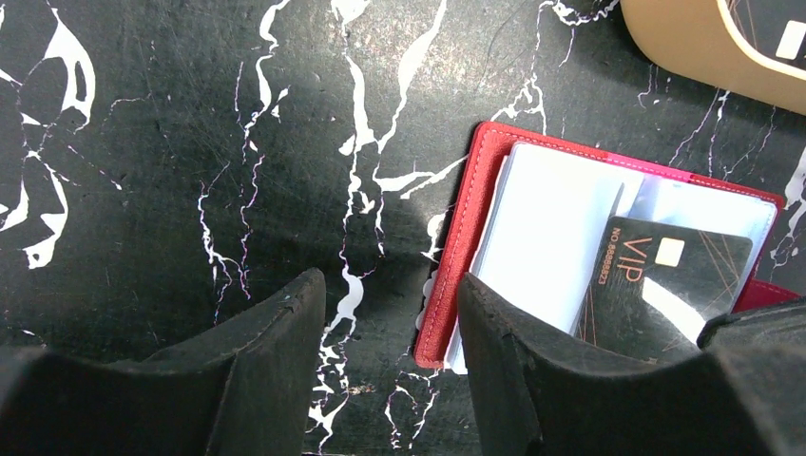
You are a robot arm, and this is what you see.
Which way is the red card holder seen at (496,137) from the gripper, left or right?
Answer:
right
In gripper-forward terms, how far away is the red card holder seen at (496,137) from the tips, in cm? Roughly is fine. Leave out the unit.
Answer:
4
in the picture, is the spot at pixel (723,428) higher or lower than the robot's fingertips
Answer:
lower
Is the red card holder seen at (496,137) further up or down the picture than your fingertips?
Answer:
up
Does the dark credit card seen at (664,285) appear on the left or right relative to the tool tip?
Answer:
right
